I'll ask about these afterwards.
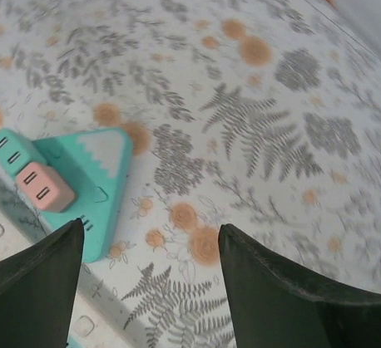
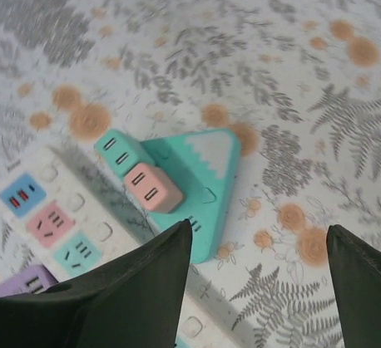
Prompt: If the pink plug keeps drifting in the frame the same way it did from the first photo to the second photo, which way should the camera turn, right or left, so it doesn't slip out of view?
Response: right

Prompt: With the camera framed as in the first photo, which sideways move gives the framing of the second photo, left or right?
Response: left

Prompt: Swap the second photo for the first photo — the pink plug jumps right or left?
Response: left

